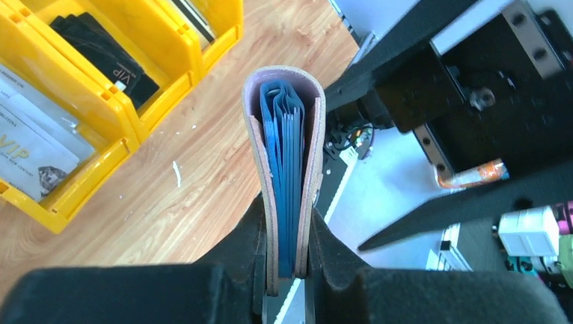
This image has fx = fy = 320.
I'm wondering how far the card holder seen at (286, 134) is from the spot at (239, 176). Round it. 15 inches.
Give me the range from the camera to the card holder seen at (286, 134). Round it. 4 inches.
Is the black wallet seen at (107, 57) out past 40 inches from the camera? No.
